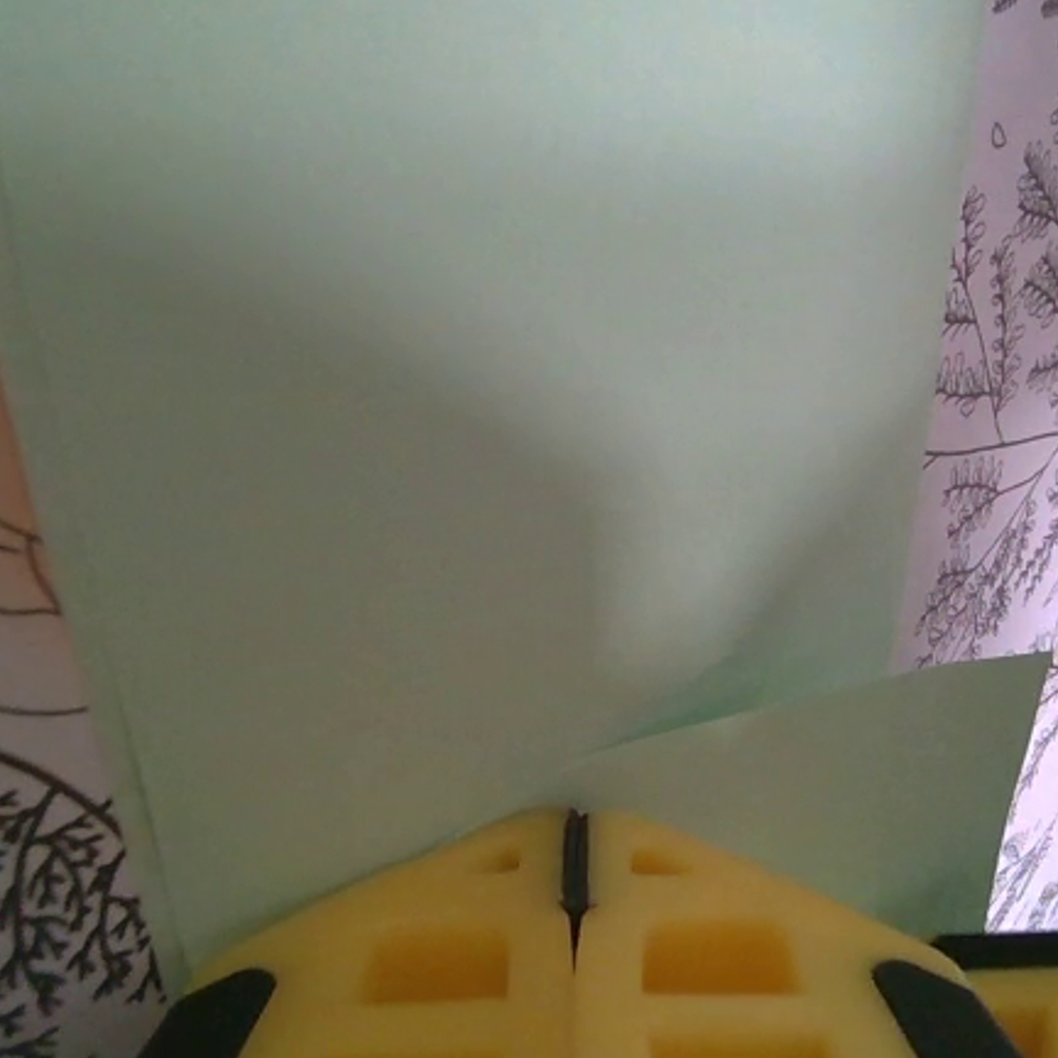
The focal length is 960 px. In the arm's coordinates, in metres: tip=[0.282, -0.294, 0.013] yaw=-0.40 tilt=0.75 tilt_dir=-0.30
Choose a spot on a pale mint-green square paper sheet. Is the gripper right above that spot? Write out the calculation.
Pale mint-green square paper sheet: pixel (459, 282)
Spot straight below the gripper: (558, 851)
Offset right in the image ≈ -0.010 m
Offset up in the image ≈ 0.057 m
Image right, in the arm's axes = (cos(yaw), sin(yaw)) = (cos(-0.40), sin(-0.40)) = (0.921, -0.389)
Image up, in the arm's axes = (-sin(yaw), cos(yaw)) = (0.389, 0.921)
Move = offset right * image right + offset up * image up = -0.010 * (0.921, -0.389) + 0.057 * (0.389, 0.921) = (0.013, 0.056) m
New position = tip + move = (0.282, -0.294) + (0.013, 0.056) = (0.295, -0.238) m
Length of the move = sqrt(0.013^2 + 0.056^2) = 0.057 m
Lined up (within 0.02 m)? 0.057 >= 0.02, so no
